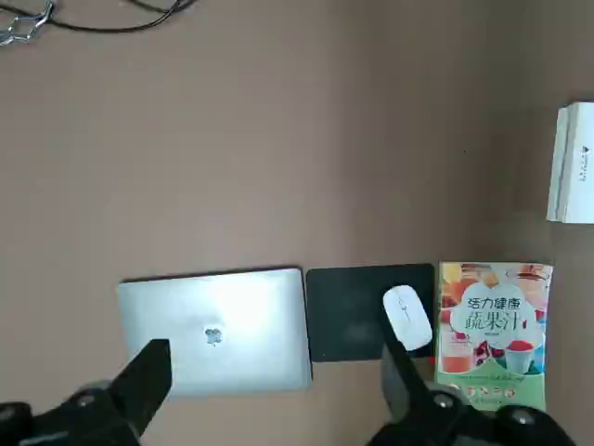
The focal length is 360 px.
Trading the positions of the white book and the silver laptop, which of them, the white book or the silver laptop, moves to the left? the white book
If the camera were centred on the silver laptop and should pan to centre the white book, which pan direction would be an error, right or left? left
